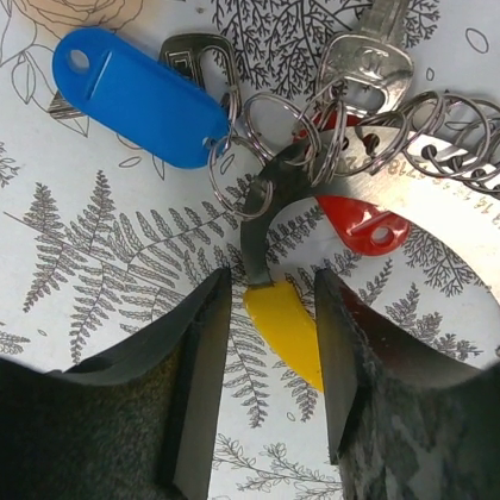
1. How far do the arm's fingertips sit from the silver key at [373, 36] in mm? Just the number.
77
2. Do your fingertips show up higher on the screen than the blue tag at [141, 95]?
no
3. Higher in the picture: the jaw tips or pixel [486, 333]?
the jaw tips
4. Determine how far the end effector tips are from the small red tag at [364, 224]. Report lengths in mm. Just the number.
34
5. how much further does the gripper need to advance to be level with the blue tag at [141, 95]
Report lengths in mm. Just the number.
21
